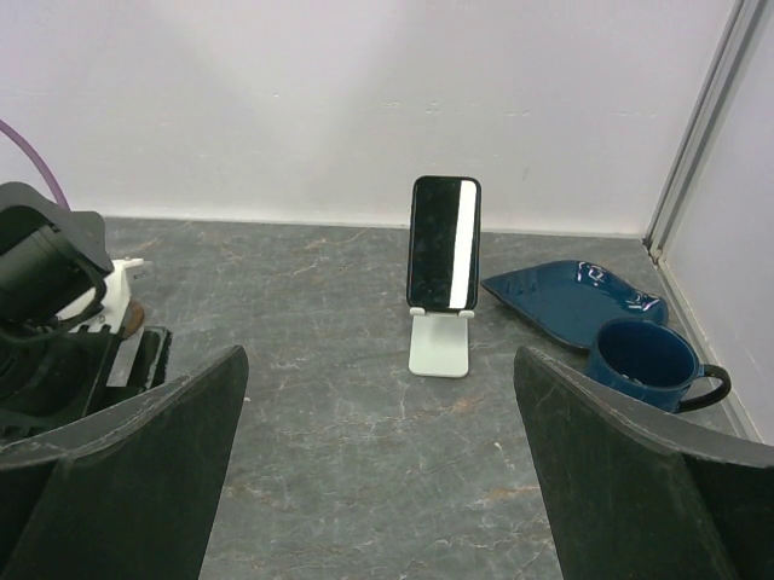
### In a horizontally mirrored copy of this shot, the black phone sits on which side of the blue mug, left or right?
right

### With x counting up from the image's left edge, would assigning the black phone's x to the blue mug by mistake give an x that is too small or too large?
too small

